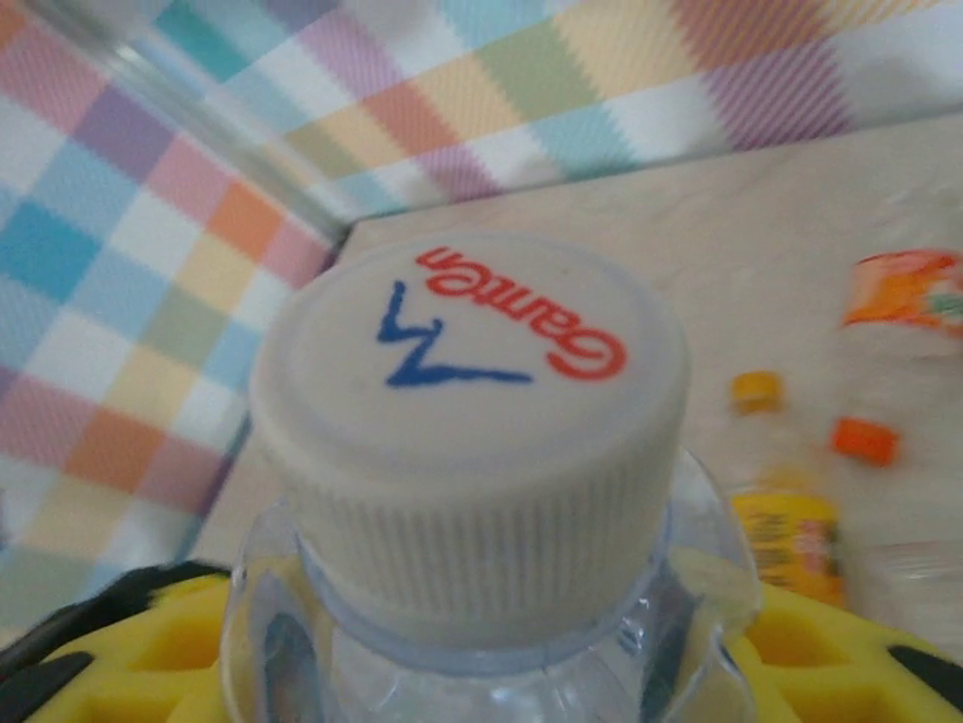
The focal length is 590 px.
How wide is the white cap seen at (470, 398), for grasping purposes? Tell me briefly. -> About 4.7 centimeters across.
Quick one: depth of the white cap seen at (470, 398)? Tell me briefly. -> Approximately 6.2 centimeters.
